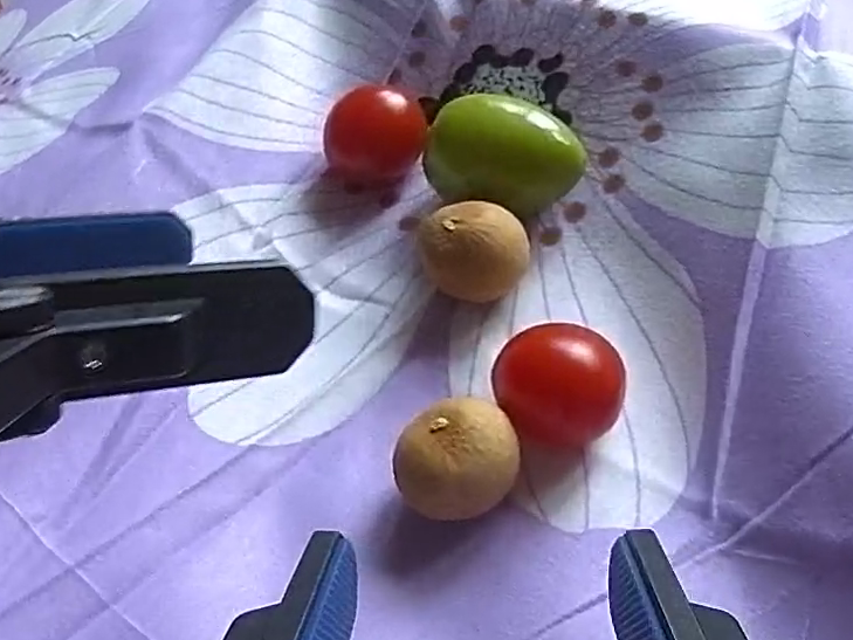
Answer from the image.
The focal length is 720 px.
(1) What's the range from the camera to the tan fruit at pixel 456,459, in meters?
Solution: ~0.140 m.
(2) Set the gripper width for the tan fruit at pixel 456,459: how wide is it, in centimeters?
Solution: ~2.6 cm.
